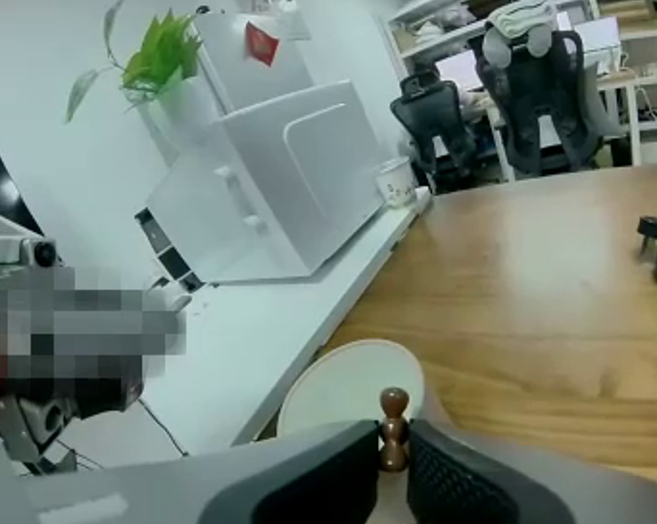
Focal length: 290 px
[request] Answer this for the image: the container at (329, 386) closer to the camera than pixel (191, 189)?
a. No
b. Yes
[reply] b
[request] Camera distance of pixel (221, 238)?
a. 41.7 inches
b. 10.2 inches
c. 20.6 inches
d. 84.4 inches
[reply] c
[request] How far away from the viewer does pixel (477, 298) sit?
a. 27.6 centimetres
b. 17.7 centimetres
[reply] a
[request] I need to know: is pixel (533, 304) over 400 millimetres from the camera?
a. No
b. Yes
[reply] a
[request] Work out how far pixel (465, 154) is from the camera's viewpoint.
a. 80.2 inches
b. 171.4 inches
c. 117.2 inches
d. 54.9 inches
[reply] a
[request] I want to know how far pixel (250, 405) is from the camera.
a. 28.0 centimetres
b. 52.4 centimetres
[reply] a
